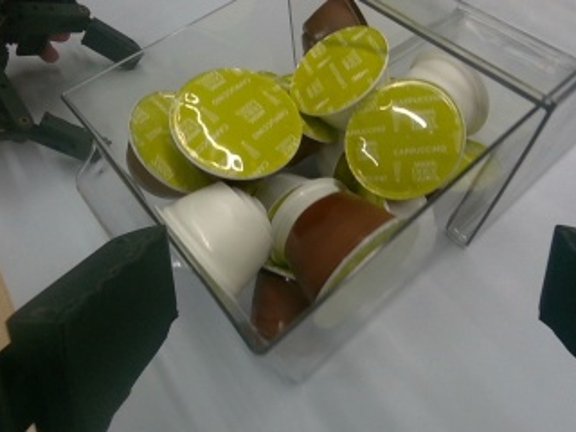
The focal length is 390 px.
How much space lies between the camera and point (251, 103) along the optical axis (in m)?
0.165

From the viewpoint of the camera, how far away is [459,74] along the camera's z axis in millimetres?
184

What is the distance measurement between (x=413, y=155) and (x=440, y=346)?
0.334 ft

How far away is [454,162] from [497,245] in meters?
0.094

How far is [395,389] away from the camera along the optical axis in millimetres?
188

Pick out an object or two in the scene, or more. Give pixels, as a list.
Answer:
- box (497, 135)

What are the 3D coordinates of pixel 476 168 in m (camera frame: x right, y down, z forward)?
(0.067, -0.017, 0.134)

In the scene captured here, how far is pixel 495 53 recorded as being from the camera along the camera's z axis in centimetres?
30.0

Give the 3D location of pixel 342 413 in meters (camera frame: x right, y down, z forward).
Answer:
(0.027, 0.094, 0.185)

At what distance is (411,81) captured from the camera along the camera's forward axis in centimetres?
16.5

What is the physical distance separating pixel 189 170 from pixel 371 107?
0.281 feet

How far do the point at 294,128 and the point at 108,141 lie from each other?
85mm

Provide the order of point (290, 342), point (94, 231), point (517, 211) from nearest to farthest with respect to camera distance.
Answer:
point (290, 342) → point (517, 211) → point (94, 231)

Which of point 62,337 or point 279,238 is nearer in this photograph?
point 62,337

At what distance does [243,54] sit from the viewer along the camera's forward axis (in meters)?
0.220

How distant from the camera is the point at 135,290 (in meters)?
0.076

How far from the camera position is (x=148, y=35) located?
14.17 inches

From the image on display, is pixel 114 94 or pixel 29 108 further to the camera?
pixel 29 108
